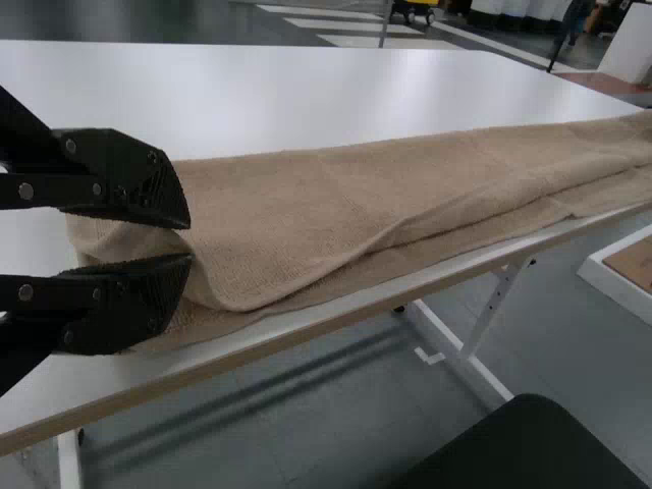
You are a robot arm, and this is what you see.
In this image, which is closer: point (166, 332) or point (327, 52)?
Point (166, 332) is closer.
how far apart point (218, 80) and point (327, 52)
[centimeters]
About 28.9 centimetres.
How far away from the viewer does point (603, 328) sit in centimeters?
Roughly 145.3 centimetres.
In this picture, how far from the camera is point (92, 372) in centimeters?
Close to 18.9 centimetres.
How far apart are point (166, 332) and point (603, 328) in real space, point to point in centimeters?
Somewhere around 168.5 centimetres.
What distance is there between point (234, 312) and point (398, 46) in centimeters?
~567.5 centimetres
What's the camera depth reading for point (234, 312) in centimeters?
About 22.6 centimetres from the camera.
